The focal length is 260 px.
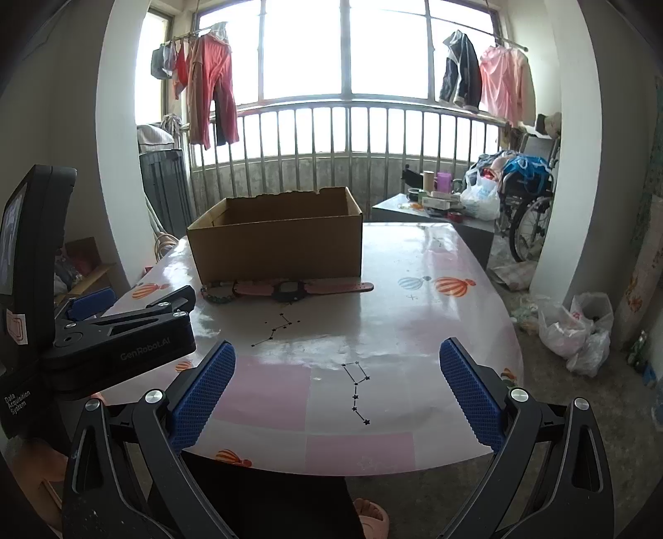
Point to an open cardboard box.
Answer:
(278, 245)

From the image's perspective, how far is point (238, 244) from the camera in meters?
0.36

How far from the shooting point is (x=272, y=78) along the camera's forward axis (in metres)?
1.52

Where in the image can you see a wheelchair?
[531,207]

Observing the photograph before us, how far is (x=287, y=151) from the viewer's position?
1.72 m

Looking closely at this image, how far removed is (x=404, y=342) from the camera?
0.933ft

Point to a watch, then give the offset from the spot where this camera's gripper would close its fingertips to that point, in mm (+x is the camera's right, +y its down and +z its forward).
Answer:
(292, 289), offset (-67, -12, 233)

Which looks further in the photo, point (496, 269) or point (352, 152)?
point (352, 152)

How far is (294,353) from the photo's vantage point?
0.27m

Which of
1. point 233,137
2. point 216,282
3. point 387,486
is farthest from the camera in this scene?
point 233,137

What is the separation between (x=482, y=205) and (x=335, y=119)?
1.25 metres

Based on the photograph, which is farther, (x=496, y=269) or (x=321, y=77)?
(x=321, y=77)

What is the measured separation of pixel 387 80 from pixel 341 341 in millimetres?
2002

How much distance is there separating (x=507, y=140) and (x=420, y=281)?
1958 millimetres

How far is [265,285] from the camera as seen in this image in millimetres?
380

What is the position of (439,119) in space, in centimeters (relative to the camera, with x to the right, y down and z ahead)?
(74.7, -113.0, 153.0)

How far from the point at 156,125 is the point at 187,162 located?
465 millimetres

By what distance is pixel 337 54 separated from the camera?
4.642ft

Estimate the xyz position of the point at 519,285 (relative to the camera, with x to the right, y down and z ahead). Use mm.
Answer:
(924, 67, 1067)

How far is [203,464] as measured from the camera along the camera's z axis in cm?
15.1
